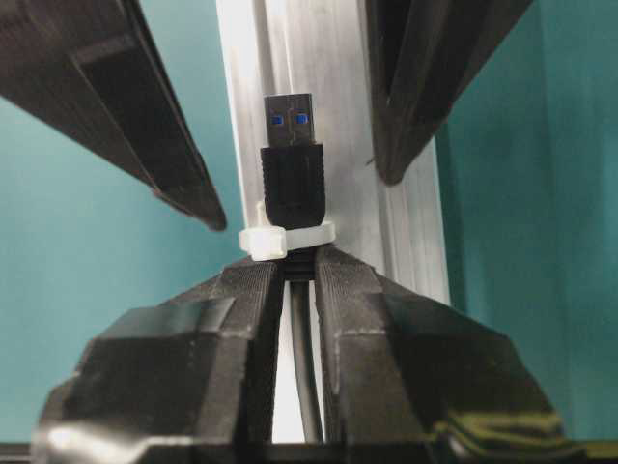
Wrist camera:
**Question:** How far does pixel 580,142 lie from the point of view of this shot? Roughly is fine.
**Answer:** 21 centimeters

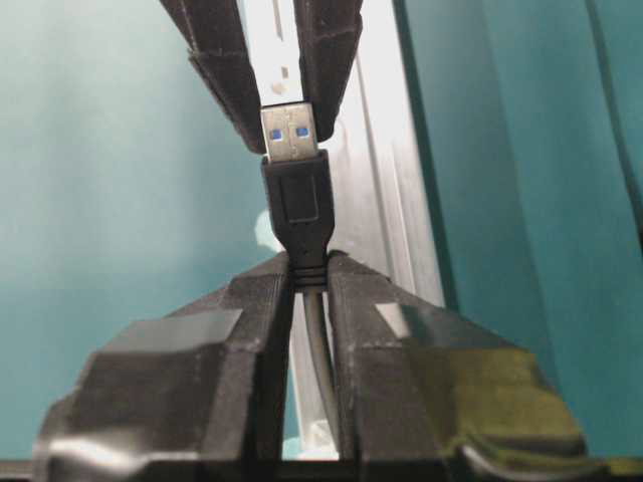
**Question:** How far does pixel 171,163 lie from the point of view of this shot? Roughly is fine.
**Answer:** 29 centimeters

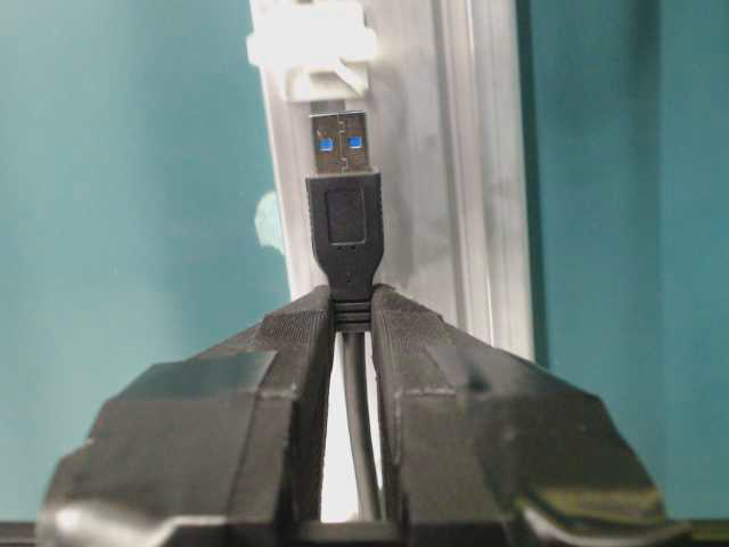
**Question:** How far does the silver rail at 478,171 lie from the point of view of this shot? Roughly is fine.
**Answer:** 19 centimeters

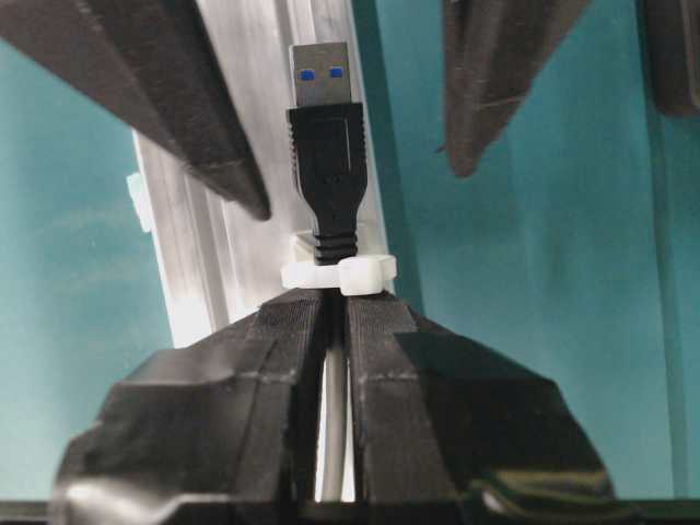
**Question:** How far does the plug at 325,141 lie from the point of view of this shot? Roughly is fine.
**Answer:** 15 centimeters

